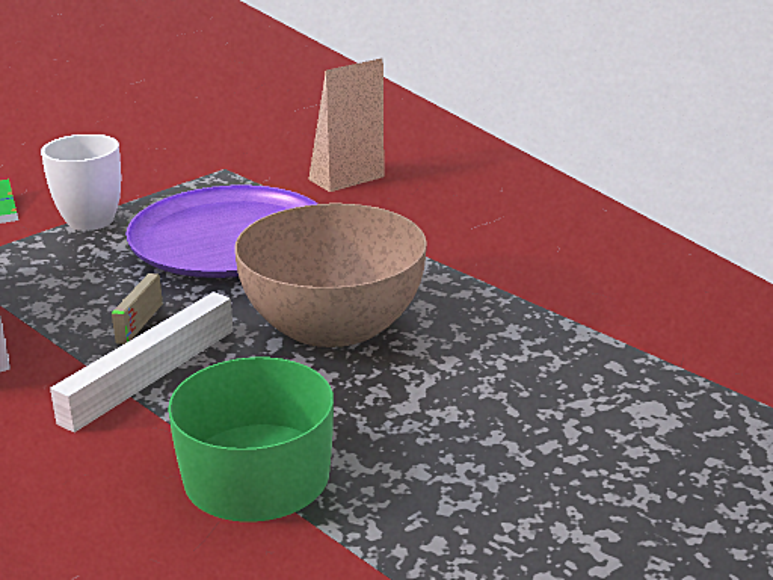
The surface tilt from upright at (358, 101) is 0°.
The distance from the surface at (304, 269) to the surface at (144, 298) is 4 in.
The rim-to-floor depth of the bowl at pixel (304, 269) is 2 in.
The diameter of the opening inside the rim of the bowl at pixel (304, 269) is 5 in.
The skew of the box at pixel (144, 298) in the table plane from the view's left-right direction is 76°.
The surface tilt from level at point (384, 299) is 81°.
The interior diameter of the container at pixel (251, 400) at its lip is 3 in.
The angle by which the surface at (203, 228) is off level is 0°.
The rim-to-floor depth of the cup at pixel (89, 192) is 2 in.
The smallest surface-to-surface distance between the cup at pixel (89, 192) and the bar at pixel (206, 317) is 7 in.
